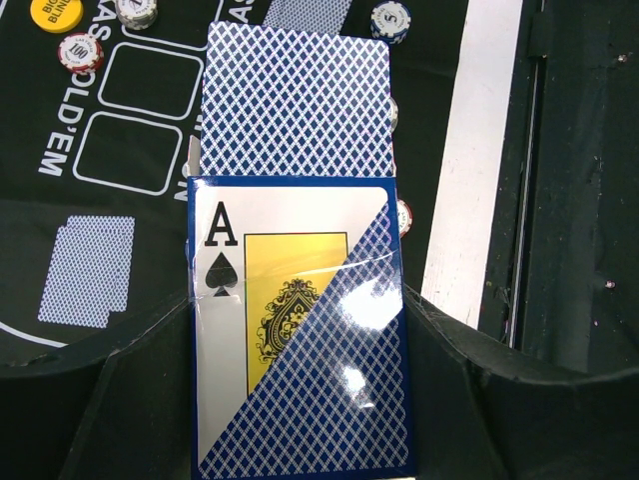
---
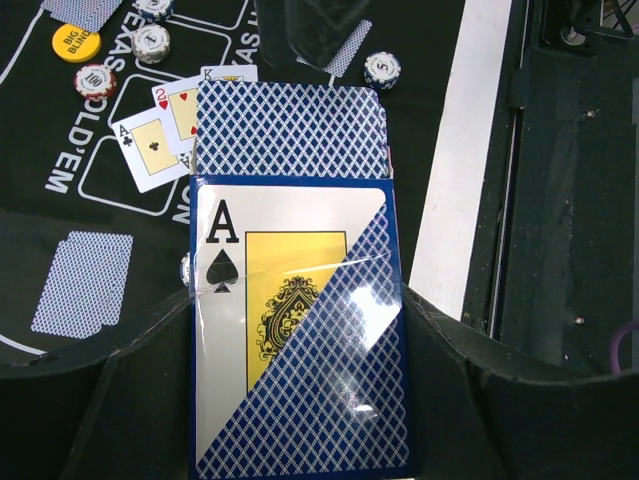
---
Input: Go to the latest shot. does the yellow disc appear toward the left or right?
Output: left
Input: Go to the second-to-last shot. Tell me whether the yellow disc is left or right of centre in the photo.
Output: left
